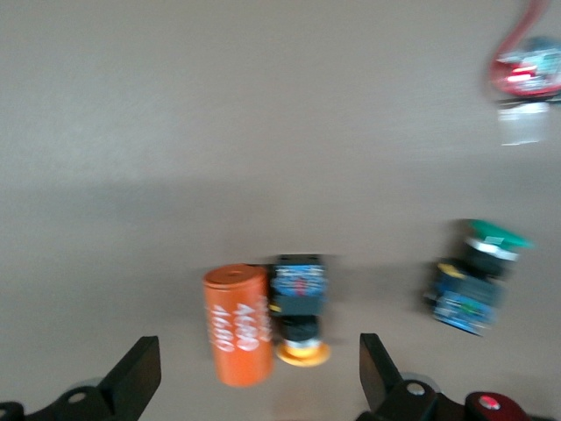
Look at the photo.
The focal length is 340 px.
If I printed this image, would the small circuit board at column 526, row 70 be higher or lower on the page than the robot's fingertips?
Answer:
higher
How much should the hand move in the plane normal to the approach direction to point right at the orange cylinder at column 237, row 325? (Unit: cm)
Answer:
left: 2.3 centimetres, then down: 2.4 centimetres
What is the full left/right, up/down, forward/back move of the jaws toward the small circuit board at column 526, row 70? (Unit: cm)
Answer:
right: 17.4 centimetres, then up: 15.3 centimetres, then forward: 7.7 centimetres
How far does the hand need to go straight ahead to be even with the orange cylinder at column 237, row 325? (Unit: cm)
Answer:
approximately 7.7 centimetres
